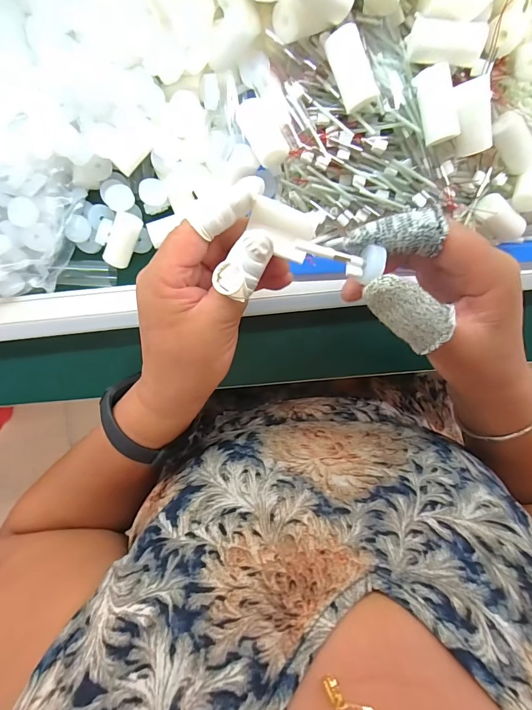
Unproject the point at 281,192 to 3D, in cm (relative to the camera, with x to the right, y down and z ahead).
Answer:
(1.2, -12.7, 28.1)

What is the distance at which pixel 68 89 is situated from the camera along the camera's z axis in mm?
245

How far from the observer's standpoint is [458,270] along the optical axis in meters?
0.188

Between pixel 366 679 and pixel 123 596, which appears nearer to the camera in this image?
pixel 366 679

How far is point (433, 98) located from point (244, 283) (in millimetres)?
168

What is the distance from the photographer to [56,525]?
28.4cm

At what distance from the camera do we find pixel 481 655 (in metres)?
0.169

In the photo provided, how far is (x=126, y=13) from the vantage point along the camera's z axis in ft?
0.748

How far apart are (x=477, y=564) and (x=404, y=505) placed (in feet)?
0.152

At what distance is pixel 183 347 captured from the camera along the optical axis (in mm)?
212

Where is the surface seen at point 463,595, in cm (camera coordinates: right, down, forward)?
(10.5, 12.7, 19.0)

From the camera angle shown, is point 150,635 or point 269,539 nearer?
point 150,635

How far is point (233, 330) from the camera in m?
0.221

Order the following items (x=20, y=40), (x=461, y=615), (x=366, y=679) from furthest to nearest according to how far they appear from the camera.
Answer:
(x=20, y=40)
(x=461, y=615)
(x=366, y=679)

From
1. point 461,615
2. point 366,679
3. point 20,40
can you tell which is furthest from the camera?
point 20,40

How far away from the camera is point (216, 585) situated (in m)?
0.191

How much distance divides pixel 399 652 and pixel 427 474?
0.107 meters

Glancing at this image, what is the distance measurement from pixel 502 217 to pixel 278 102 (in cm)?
18.4

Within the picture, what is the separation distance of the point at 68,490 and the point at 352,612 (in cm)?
22.9

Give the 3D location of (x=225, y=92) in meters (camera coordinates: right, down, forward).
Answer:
(-0.028, -0.184, 0.251)

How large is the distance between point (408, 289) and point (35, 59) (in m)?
0.286

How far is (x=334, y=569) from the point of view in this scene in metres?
0.197

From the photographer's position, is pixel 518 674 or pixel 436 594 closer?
pixel 518 674
